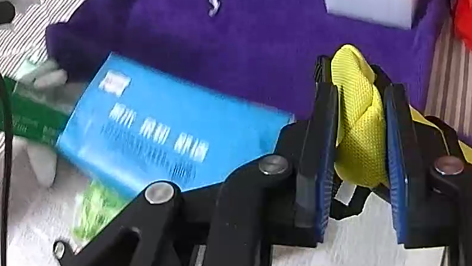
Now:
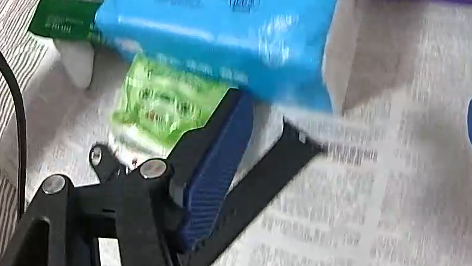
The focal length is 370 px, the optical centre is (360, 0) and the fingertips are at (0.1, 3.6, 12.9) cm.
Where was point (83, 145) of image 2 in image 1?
[48, 237]
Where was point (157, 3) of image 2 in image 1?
[109, 149]
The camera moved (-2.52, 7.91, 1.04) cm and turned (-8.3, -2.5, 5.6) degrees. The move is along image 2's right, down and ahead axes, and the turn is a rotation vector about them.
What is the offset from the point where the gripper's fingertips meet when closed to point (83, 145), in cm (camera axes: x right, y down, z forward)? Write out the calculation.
Match in image 1: (48, 237)
Lens distortion: too large to triangulate
Estimated depth: about 19.1 cm
Right of the camera: about -19.4 cm
Down from the camera: about 10.2 cm
From the fingertips = (right, down, depth) - fingertips = (-19.4, 10.2, 19.1) - (0.1, 3.6, 12.9) = (-19.5, 6.6, 6.2) cm
Between the fingers? no
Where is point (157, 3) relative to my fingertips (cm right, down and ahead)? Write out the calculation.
Match in image 1: (109, 149)
Lens distortion: too large to triangulate
Estimated depth: about 18.6 cm
Right of the camera: about -11.4 cm
Down from the camera: about 0.2 cm
From the fingertips = (right, down, depth) - fingertips = (-11.4, 0.2, 18.6) - (0.1, 3.6, 12.9) = (-11.5, -3.4, 5.7) cm
Between the fingers? no
